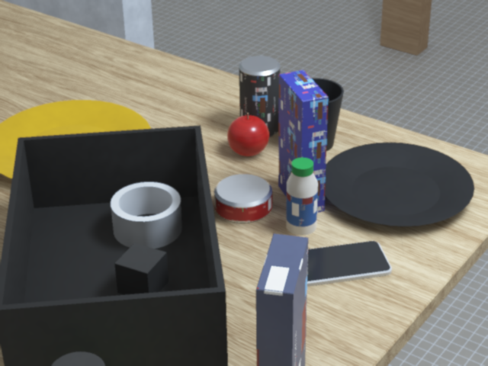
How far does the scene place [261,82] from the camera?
1.632m

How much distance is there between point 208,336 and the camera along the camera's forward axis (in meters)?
1.212

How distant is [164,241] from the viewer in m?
1.444

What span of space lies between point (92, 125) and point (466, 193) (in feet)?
2.049

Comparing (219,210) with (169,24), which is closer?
(219,210)

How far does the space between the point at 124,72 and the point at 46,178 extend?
1.468ft

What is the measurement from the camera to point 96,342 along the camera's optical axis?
3.932ft

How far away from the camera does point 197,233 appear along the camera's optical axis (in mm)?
1471

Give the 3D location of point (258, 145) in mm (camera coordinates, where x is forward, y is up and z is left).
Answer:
(1618, 59, -22)

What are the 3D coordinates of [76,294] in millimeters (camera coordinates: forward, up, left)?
(1361, -147, 220)

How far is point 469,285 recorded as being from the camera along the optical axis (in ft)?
8.122

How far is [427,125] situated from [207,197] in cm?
188.1

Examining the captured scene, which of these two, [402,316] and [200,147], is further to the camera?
[200,147]

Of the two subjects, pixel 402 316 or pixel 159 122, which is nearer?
pixel 402 316

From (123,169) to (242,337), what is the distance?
0.351 m

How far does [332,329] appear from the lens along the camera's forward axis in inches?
51.26

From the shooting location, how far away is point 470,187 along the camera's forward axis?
1.531 meters

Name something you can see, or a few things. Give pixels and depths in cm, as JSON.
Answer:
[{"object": "can", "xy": [260, 90], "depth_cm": 164.0}, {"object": "phone", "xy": [346, 263], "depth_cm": 140.0}]
